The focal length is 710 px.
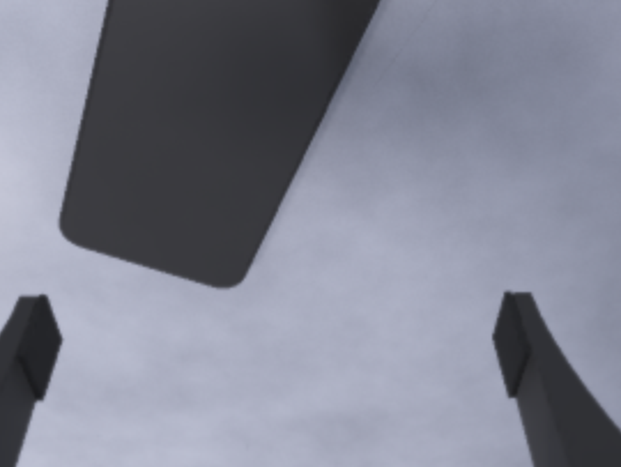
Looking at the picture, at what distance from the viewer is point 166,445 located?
35.7cm

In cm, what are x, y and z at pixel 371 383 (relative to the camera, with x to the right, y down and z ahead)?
(2.8, 6.9, 32.3)

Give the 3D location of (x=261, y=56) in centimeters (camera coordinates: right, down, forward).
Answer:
(-1.5, -5.2, 21.3)

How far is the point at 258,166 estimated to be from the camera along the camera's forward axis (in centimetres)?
23.8

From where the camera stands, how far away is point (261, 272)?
0.917ft

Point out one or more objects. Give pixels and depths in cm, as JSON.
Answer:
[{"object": "phone", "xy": [219, 51], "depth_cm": 21.2}]

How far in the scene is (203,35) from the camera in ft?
0.69

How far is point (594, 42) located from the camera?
21.7 cm

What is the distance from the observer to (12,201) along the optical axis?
0.26 metres

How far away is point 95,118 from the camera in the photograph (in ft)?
0.74

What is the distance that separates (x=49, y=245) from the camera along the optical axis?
272 millimetres
